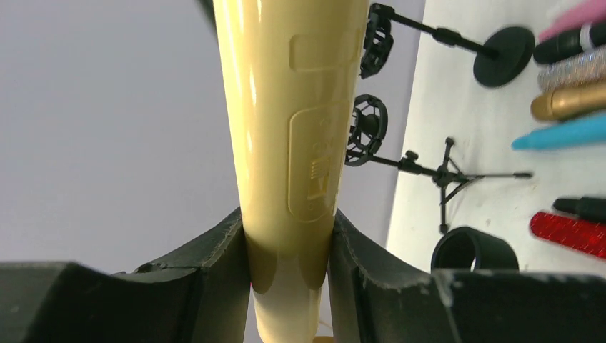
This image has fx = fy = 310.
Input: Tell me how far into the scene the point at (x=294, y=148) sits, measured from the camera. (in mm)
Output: 75 millimetres
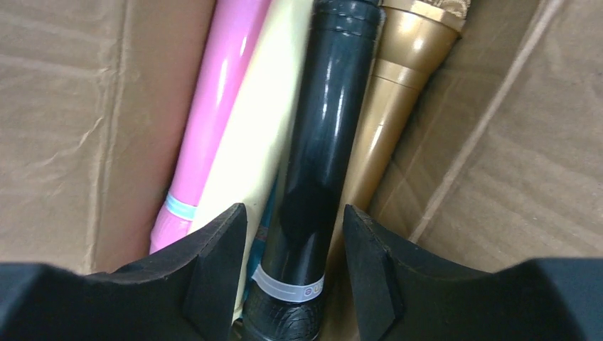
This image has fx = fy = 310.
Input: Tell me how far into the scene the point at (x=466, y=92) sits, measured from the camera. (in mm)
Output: 130 millimetres
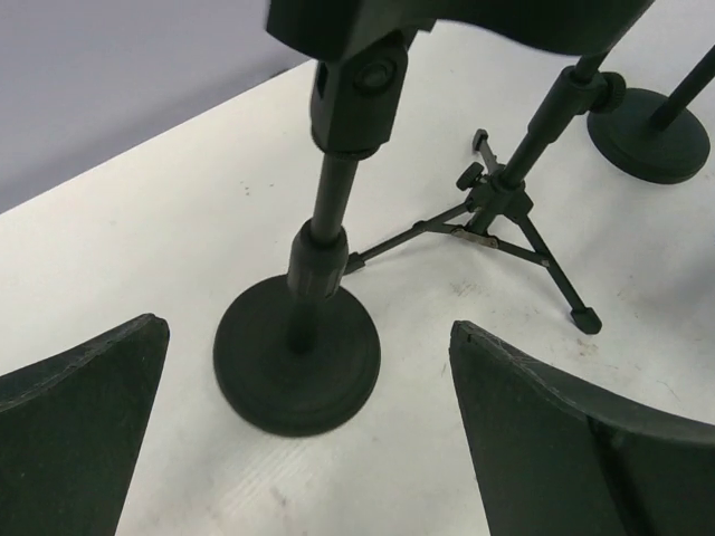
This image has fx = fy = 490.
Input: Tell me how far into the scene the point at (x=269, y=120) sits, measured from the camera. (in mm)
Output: 417 millimetres
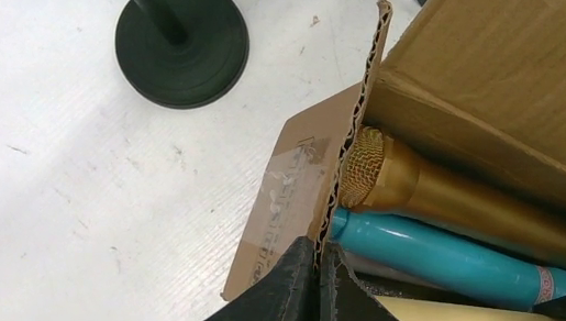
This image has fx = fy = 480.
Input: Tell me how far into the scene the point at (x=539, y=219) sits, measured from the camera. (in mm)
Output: 269 millimetres
